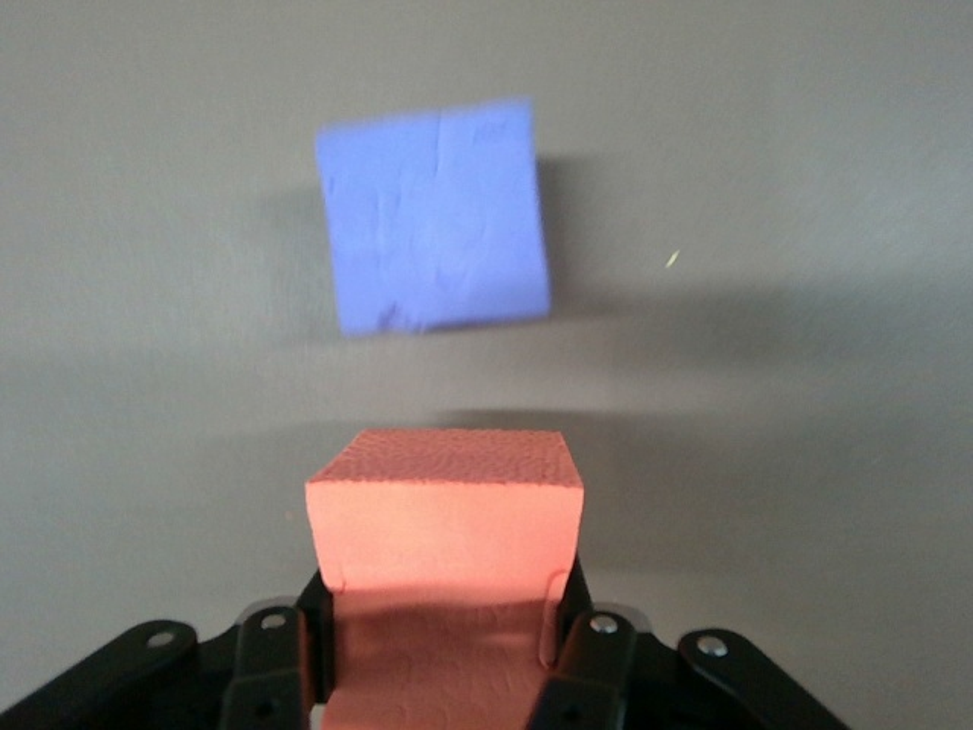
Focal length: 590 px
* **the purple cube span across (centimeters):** 6
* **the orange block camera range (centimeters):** 12
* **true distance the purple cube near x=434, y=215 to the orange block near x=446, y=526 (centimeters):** 9
